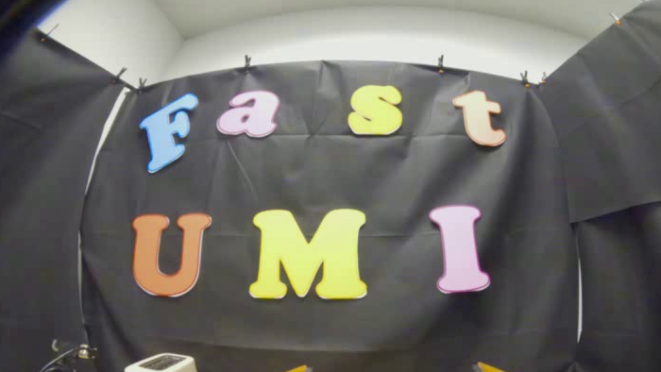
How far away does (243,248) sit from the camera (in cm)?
94.5

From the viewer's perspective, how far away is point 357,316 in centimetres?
82.9

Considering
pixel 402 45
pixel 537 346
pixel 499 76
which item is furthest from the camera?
pixel 402 45

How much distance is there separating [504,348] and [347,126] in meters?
1.042

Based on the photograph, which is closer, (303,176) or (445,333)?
(445,333)

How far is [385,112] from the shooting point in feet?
3.767

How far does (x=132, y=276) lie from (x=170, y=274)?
0.558 feet

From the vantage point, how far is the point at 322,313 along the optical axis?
85.0cm

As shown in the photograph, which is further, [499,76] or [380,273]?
[499,76]

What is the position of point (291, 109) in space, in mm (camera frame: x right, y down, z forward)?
(-166, -357, 1192)

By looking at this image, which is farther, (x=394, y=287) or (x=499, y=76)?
(x=499, y=76)

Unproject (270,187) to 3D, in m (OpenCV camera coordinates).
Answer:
(-0.208, -0.001, 1.047)

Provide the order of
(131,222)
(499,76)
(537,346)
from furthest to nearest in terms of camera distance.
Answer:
1. (499,76)
2. (131,222)
3. (537,346)

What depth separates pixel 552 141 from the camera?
38.44 inches

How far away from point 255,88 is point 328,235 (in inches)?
31.50

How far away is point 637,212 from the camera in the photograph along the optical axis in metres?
0.513

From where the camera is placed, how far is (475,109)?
110.8 centimetres

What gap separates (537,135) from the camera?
3.319ft

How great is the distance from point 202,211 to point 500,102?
1.260m

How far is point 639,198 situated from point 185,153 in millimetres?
1513

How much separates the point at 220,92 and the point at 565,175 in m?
1.447

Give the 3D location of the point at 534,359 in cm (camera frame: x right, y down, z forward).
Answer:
(64.1, 60.1, 64.9)

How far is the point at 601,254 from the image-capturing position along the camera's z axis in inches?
25.08
